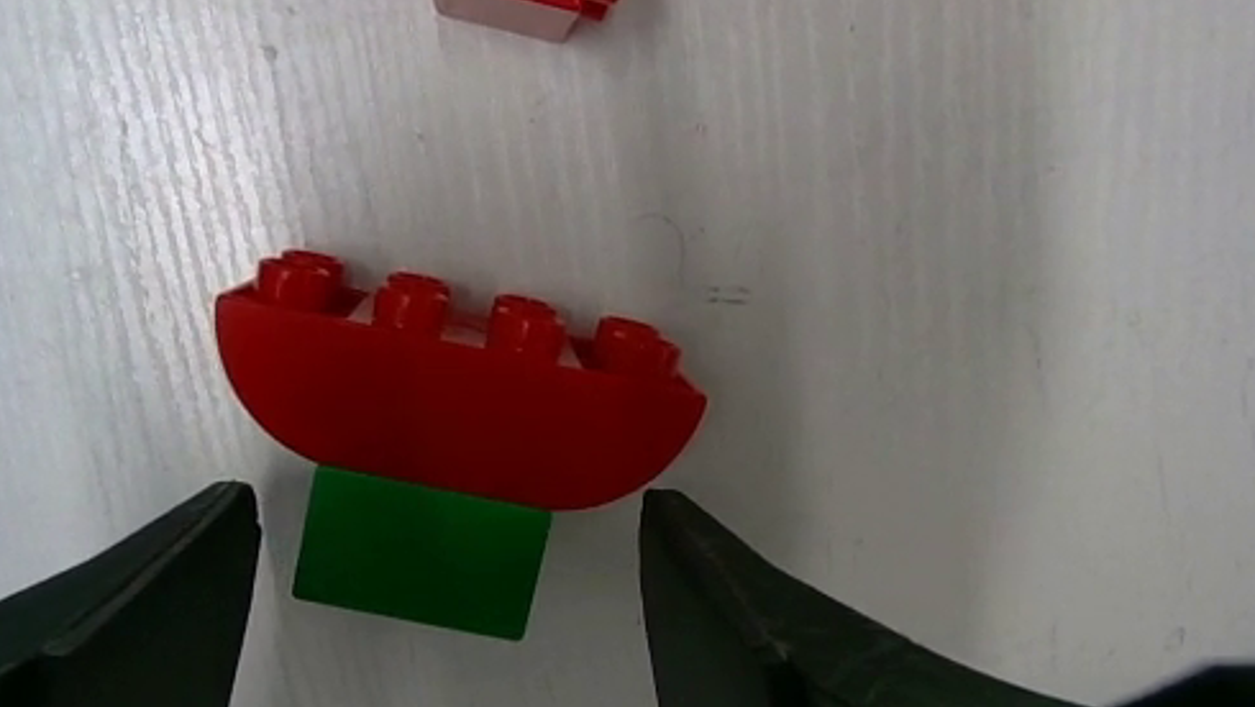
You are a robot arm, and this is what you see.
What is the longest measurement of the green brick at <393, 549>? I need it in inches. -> 1.3
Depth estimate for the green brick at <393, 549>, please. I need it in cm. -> 13.6
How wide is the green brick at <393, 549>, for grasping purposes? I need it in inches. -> 0.7
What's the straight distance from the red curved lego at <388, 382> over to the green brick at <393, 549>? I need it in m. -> 0.023
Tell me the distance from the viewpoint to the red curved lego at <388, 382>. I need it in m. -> 0.130
